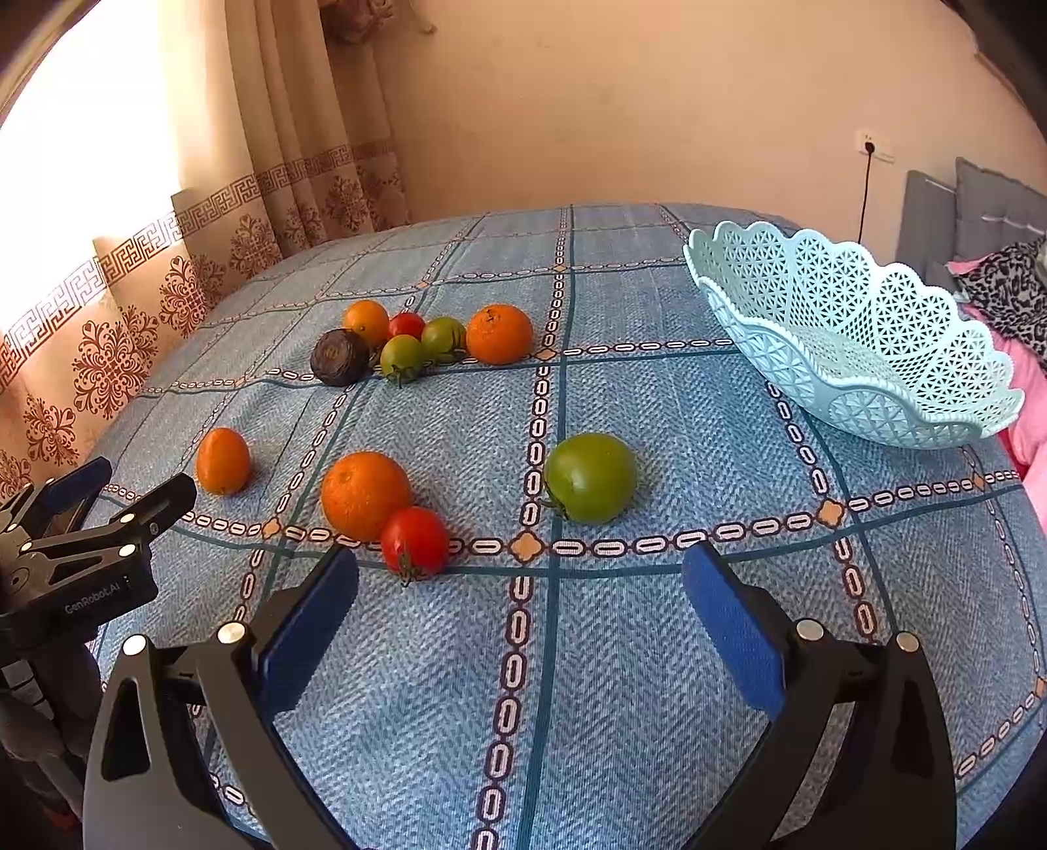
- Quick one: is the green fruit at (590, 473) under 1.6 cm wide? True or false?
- False
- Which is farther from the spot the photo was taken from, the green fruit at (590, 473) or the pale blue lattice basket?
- The pale blue lattice basket
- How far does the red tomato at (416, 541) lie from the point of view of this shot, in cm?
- ~13.6 cm
